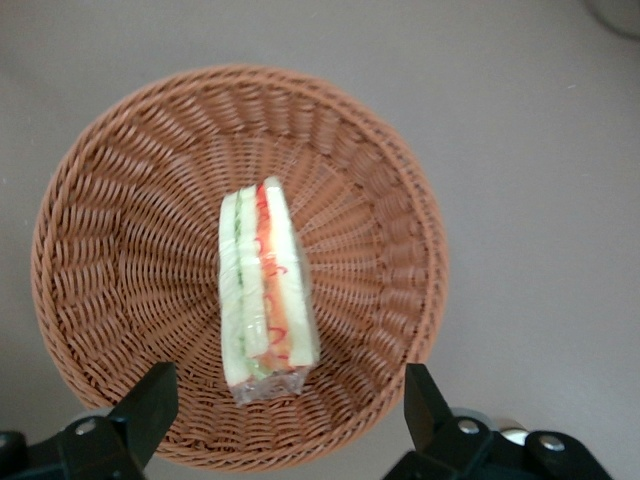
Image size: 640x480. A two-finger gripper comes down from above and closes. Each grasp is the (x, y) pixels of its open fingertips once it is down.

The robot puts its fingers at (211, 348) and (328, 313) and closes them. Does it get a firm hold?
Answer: Yes

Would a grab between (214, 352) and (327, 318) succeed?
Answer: Yes

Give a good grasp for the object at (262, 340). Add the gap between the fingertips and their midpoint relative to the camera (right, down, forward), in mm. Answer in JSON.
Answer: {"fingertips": [[193, 323], [336, 285]], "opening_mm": 89, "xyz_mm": [-35, 36, 234]}

